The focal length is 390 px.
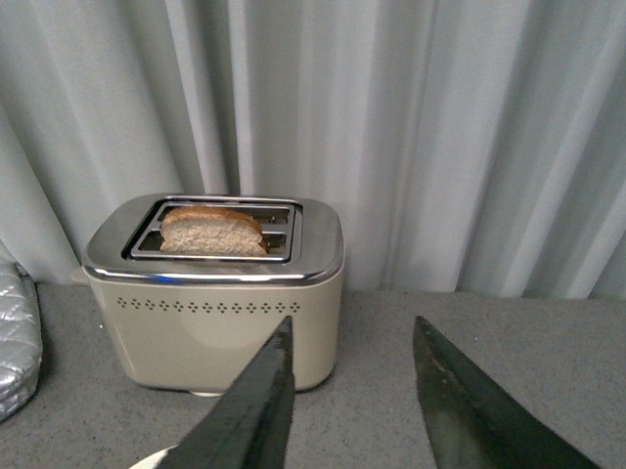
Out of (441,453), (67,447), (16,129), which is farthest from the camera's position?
(16,129)

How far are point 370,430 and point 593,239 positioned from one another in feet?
1.370

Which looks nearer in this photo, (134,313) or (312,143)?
(134,313)

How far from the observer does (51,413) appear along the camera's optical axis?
42.1 centimetres

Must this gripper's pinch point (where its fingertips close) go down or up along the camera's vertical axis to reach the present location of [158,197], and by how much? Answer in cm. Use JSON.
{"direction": "up", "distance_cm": 7.1}

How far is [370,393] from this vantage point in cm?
45.0

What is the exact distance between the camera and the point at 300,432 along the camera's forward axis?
0.408 metres

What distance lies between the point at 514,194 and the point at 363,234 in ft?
0.725

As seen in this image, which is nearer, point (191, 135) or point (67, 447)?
point (67, 447)

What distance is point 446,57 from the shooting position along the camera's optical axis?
452 mm

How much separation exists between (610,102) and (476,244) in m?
0.246

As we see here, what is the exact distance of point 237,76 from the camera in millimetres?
452

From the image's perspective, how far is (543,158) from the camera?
1.643 feet

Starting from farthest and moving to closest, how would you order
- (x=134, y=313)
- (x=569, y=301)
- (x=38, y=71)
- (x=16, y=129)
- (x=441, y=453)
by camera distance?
(x=569, y=301) > (x=16, y=129) > (x=38, y=71) > (x=134, y=313) > (x=441, y=453)

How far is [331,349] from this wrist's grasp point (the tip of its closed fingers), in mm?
341

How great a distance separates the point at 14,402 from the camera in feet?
1.357

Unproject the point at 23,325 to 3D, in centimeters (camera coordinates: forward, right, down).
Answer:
(47.5, -35.7, 10.6)

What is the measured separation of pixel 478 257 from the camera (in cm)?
61.6

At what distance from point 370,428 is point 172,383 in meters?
0.220

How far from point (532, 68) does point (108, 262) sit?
0.514 meters

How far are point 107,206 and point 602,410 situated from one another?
26.30 inches

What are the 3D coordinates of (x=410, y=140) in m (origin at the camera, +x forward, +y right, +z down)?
(0.524, 0.130, -0.134)

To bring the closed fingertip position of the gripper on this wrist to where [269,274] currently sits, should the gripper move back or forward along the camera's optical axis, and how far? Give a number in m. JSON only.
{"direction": "forward", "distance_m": 0.243}

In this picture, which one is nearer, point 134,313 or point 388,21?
point 134,313

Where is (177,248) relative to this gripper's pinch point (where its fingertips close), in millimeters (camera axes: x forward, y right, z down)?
(265, -136, -14)

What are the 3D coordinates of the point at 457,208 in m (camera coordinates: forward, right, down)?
(0.528, 0.195, -0.042)

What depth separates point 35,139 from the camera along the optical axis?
509 mm
